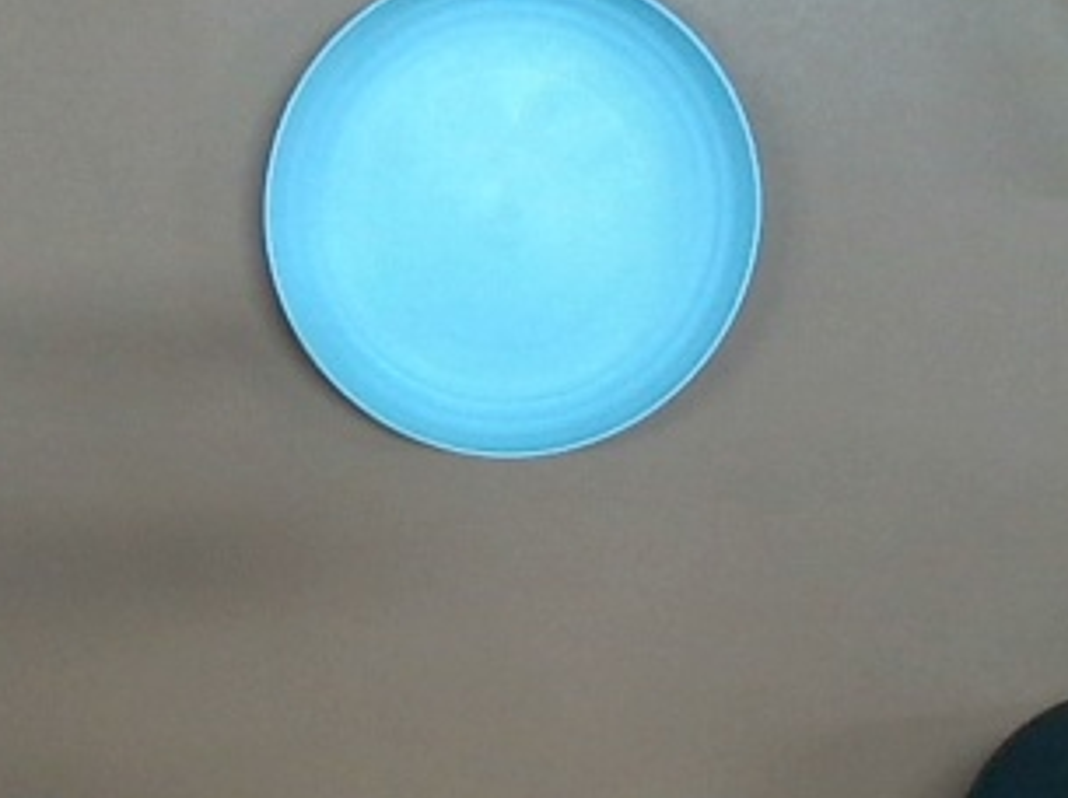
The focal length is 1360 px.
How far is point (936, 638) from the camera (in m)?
0.604
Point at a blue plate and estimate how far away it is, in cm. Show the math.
Location: (512, 173)
Opposite edges: (336, 385), (687, 33)
Apparent span = √((687 − 336)² + (385 − 33)²) = 497 px
True span ≈ 20.1 cm
Depth = focal length × true span ÷ apparent span = 1360 × 20.1 ÷ 497 = 55.0 cm
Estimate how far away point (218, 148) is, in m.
0.559
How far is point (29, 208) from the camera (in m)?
0.563
